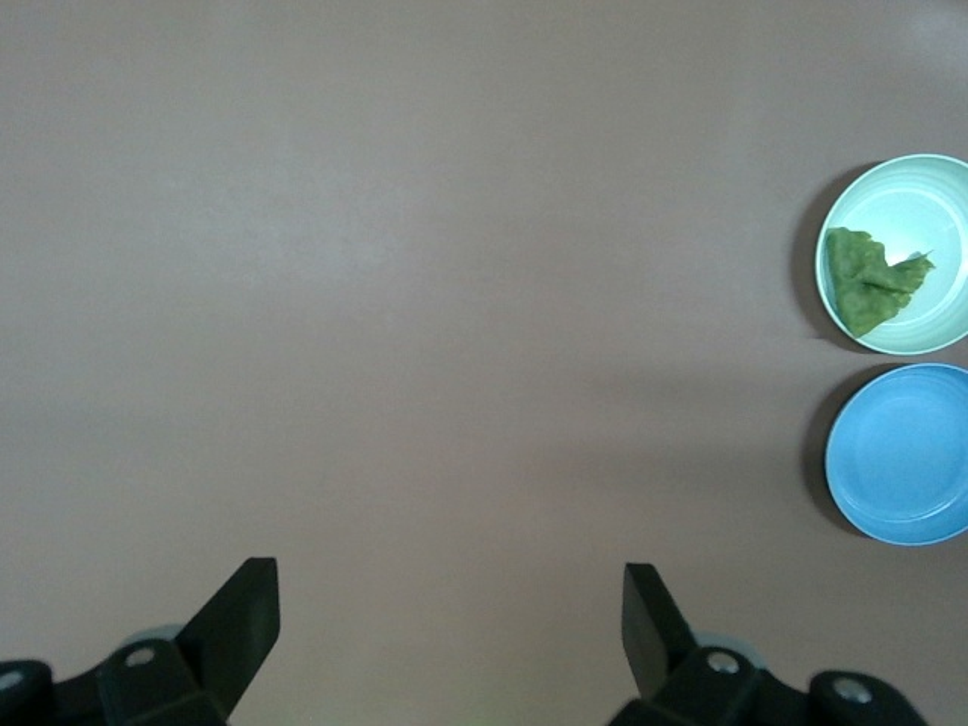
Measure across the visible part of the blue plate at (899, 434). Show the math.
Real span: about 19.2 cm
Opposite edges: (896, 369), (896, 543)
Span in the image = 543 - 369 = 174 px
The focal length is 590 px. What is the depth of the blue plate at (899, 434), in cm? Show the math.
Depth = focal length * real span / span in the image = 590 * 19.2 / 174 = 65.1 cm
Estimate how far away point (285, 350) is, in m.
0.613
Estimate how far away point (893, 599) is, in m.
0.658
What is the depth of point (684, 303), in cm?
61.3
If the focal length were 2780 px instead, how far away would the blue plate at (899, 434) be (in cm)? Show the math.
Depth = focal length * real span / span in the image = 2780 * 19.2 / 174 = 306.8 cm
